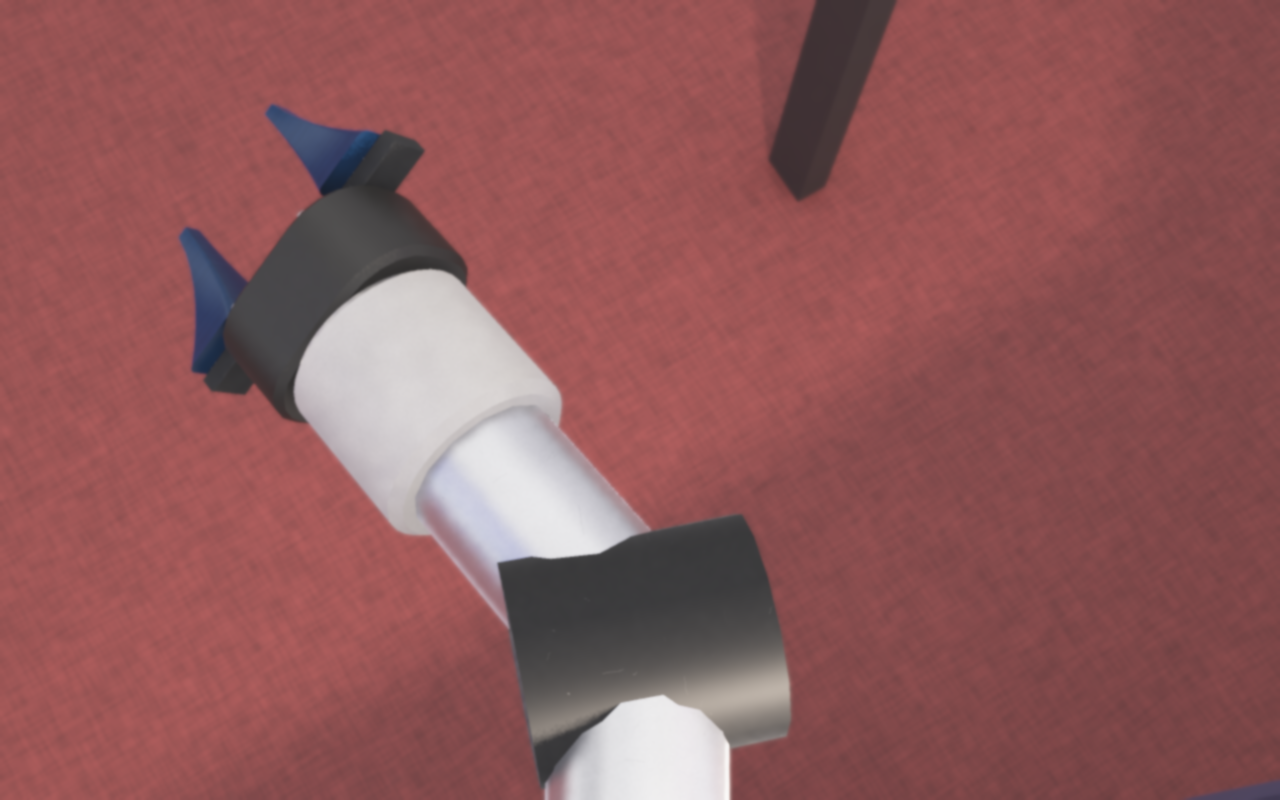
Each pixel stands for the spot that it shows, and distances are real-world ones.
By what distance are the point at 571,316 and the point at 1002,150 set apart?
1.472ft

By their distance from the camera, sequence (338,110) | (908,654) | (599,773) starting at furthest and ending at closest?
(338,110)
(908,654)
(599,773)

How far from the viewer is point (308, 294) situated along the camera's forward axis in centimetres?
47.6

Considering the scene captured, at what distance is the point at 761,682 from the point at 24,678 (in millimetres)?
1170

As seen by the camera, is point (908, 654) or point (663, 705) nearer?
point (663, 705)

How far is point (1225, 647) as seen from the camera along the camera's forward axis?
4.946 feet

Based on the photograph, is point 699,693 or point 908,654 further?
point 908,654

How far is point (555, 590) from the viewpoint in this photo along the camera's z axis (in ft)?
1.391

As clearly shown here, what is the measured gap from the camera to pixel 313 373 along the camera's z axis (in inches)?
18.51

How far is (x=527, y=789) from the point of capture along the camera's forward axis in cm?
143.8

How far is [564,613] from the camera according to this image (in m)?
0.419

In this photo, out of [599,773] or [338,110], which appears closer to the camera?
[599,773]

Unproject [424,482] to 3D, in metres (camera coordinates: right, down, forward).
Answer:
(-0.058, 0.022, 0.458)

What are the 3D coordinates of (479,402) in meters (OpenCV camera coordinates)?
(-0.043, 0.001, 0.452)

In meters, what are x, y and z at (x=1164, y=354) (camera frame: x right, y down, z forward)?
(0.488, -0.042, 1.587)

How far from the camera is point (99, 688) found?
1442 mm

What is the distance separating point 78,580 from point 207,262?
1027 mm

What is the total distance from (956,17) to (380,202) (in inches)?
50.92

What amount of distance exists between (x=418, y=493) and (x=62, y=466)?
112.9cm

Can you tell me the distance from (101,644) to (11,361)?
272 mm

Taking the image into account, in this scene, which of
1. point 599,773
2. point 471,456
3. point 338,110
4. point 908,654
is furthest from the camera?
point 338,110

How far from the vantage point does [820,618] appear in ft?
4.904

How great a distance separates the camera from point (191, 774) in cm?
142.6
